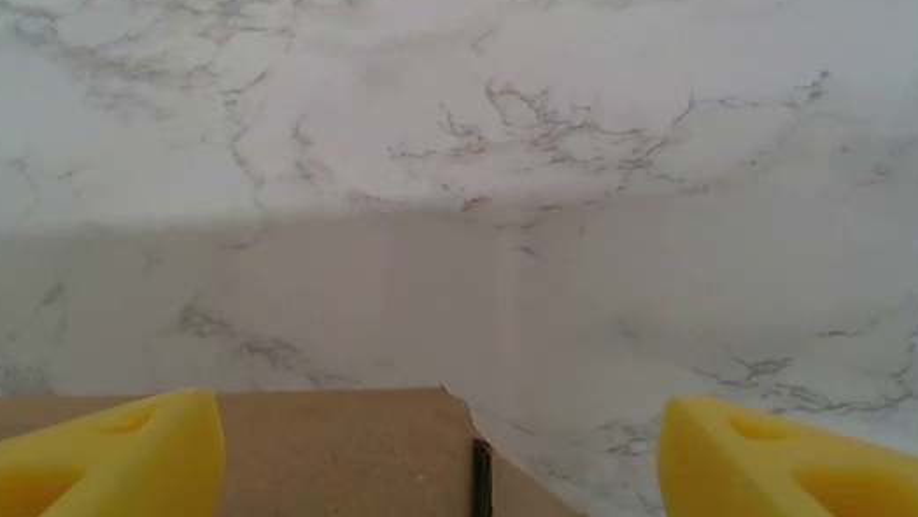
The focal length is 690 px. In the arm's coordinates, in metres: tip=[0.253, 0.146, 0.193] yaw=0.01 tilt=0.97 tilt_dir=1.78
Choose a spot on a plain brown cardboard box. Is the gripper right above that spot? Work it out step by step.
Plain brown cardboard box: at (344, 481)
Going straight down, the gripper lands at: (584, 499)
Offset right in the picture ≈ -0.023 m
Offset up in the picture ≈ -0.005 m (as if seen from straight overhead; perspective puts the point's pixel above the landing spot)
Picture right, in the arm's axes = (cos(yaw), sin(yaw)) = (cos(0.01), sin(0.01)) = (1.000, 0.010)
Picture up, in the arm's axes = (-sin(yaw), cos(yaw)) = (-0.010, 1.000)
Move = offset right · picture right + offset up · picture up = -0.023 · (1.000, 0.010) + (-0.005) · (-0.010, 1.000) = (-0.023, -0.005) m
Target = tip + move = (0.253, 0.146) + (-0.023, -0.005) = (0.230, 0.141) m
Distance to move = √((-0.023)² + (-0.005)²) = 0.024 m
Lined up (within 0.02 m)? 0.024 ≥ 0.02, so no
